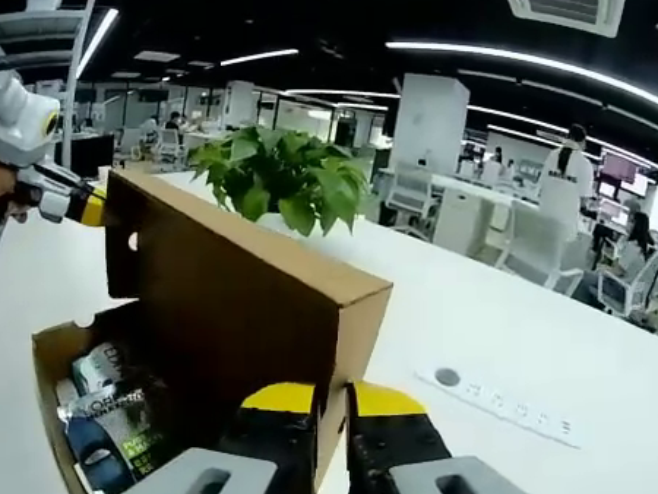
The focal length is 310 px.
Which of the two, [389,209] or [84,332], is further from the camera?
[389,209]

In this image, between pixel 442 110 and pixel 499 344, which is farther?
pixel 442 110

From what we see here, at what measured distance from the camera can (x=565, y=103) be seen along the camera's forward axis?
13.107 feet

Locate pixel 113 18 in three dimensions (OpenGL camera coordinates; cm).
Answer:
(-295.6, 307.8, -252.6)

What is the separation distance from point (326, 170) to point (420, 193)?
9.196 feet

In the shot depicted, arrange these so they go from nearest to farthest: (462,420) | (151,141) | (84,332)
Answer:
(84,332)
(462,420)
(151,141)

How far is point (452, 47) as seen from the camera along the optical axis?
3268 mm

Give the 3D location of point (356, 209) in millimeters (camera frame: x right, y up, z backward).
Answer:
(55, 75, -623)

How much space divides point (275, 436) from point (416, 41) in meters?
4.652

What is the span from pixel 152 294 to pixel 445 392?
1.288ft

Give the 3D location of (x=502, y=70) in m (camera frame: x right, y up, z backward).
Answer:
(2.926, 2.947, -3.980)

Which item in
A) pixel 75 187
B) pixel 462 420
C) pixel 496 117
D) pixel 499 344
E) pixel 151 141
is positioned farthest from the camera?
pixel 496 117

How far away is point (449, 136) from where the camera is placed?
5072mm

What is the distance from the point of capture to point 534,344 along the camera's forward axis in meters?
0.494

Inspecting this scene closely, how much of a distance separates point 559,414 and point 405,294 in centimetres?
40.3

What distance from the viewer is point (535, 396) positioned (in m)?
0.360

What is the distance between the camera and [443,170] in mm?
5163

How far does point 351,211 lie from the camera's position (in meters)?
0.617

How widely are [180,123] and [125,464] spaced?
648.3cm

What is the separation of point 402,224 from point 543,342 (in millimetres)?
3069

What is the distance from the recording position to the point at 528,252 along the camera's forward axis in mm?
1732

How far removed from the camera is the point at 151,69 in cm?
477.9
